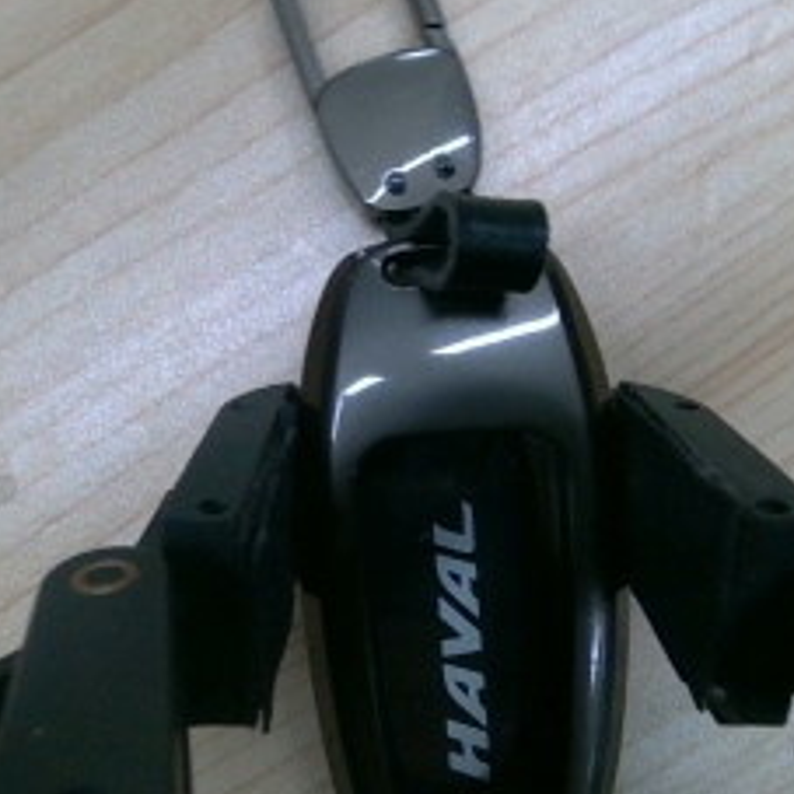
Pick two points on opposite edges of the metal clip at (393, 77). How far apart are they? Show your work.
Physical span ≈ 2.1 cm
Opposite edges: (316, 108), (456, 54)
Span in pixels = √((456 − 316)² + (108 − 54)²) = 150 px
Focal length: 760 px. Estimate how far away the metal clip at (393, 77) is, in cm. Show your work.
Distance = focal length × physical span / span in pixels = 760 × 2.1 / 150 = 10.6 cm
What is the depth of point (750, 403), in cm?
10.8
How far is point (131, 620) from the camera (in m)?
0.062
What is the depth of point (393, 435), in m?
0.083
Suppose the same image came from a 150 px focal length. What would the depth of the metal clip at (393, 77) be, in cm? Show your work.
Distance = focal length × physical span / span in pixels = 150 × 2.1 / 150 = 2.1 cm
